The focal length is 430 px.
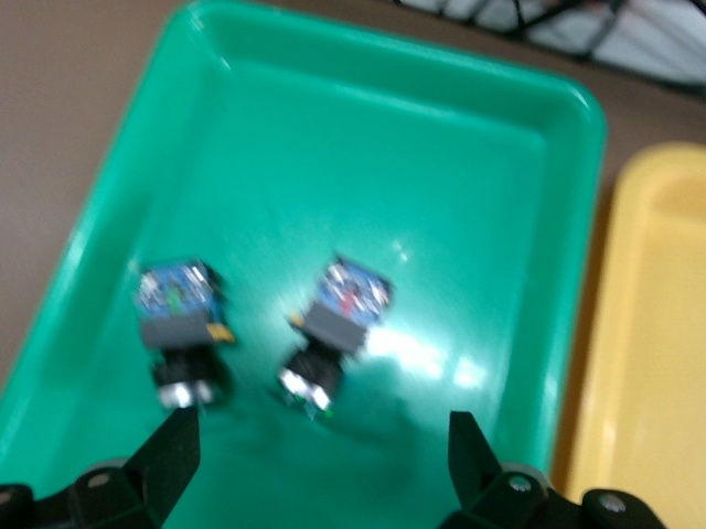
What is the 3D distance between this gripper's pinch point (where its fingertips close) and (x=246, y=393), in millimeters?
75

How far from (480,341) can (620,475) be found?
0.094 meters

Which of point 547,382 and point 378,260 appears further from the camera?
point 378,260

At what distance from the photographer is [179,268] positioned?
0.682 feet

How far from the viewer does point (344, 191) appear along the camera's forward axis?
246 mm

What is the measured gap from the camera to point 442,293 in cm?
23.3

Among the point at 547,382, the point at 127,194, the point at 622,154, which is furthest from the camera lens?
the point at 622,154

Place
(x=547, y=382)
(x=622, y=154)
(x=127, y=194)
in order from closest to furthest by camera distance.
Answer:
(x=547, y=382)
(x=127, y=194)
(x=622, y=154)

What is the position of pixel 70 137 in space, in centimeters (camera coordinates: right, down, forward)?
(-17.2, -7.8, 25.4)

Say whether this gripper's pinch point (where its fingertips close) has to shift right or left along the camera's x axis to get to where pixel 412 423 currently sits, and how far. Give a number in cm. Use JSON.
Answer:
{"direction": "right", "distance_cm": 4.0}

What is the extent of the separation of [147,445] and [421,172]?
0.193 meters

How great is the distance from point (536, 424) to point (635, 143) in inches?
7.04

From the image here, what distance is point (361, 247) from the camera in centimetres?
23.9

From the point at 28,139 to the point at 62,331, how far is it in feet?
0.418

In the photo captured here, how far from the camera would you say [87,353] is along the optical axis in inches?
8.73

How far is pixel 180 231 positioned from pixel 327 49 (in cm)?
13.5

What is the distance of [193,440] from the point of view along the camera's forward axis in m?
0.146

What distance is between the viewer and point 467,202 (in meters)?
0.245

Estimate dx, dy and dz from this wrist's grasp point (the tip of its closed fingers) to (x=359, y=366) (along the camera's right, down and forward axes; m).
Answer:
(0.013, -0.007, 0.061)

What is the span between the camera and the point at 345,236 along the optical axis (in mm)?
240

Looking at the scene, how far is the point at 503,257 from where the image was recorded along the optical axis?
0.778ft

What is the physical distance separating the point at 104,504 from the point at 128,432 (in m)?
0.137

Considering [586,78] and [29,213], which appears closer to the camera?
[29,213]

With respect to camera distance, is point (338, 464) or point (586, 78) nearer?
point (338, 464)

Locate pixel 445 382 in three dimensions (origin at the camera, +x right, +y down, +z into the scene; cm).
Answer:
(4.7, 6.1, 22.2)

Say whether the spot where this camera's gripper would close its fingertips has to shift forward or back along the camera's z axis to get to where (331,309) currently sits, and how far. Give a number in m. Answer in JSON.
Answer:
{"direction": "forward", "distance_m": 0.041}

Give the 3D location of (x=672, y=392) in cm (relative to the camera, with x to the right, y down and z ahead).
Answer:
(16.5, 6.6, 22.0)
